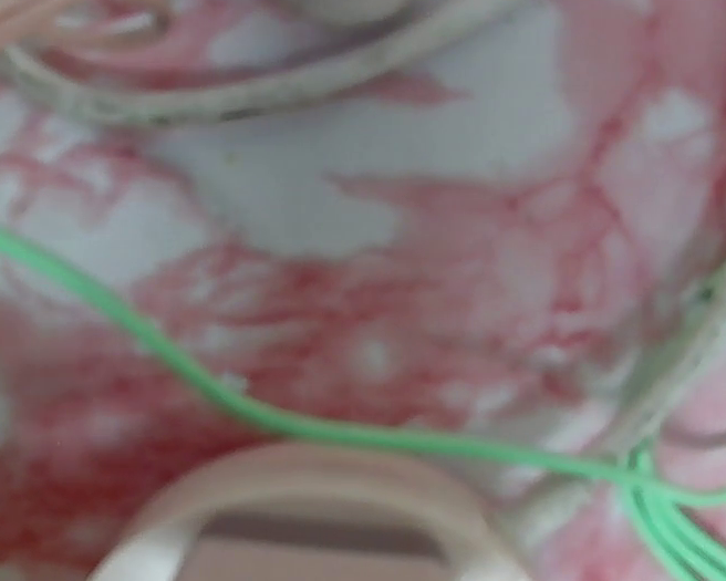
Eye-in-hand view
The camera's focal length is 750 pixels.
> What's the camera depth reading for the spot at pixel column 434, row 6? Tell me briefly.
Somewhere near 14.6 cm.
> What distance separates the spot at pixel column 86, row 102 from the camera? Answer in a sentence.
It's 14.1 cm away.
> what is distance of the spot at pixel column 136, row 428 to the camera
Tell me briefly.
Approximately 14.9 cm.
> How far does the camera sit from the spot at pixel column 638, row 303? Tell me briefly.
15.3 cm from the camera.
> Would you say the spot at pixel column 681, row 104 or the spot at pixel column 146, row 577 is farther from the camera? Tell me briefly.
Farther: the spot at pixel column 681, row 104
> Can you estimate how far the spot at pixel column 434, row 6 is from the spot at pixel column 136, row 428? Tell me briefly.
10.8 cm
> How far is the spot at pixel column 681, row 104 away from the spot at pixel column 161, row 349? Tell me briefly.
Looks like 12.5 cm.
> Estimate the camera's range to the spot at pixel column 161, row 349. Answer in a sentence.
That's 14.7 cm.
